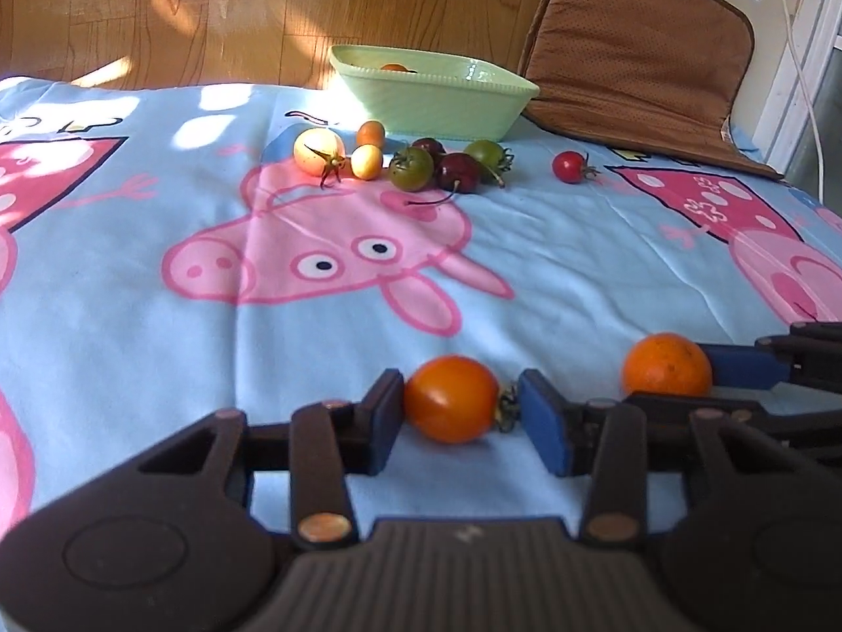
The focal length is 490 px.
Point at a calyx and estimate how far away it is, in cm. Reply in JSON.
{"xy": [508, 407], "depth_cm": 15.9}
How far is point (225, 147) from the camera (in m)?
0.302
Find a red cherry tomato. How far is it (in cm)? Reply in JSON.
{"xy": [568, 164], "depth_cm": 35.2}
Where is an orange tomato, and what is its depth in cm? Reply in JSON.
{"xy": [451, 397], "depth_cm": 14.6}
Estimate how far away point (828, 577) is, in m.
0.039
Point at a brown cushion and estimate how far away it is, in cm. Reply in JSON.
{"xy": [640, 40], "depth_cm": 56.6}
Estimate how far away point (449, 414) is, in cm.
14.6
